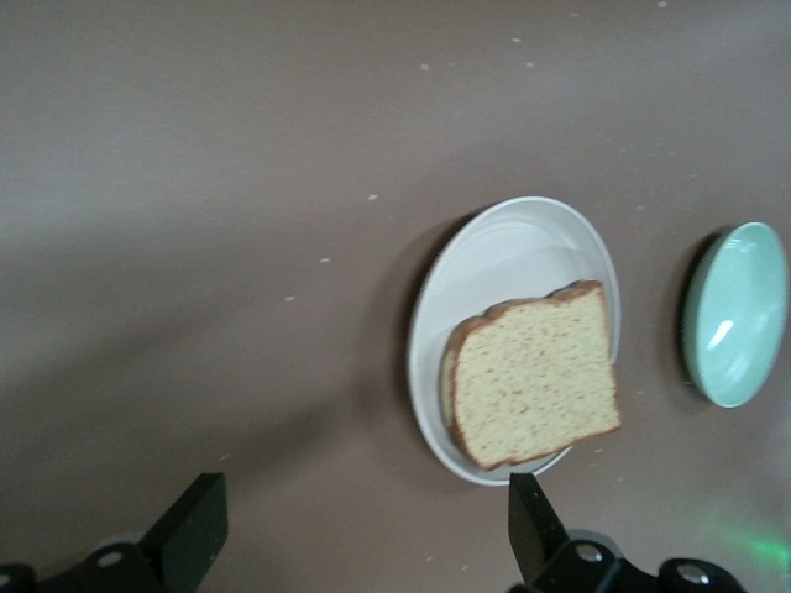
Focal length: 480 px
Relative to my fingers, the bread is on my right.
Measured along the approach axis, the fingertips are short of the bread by 16.6 cm.
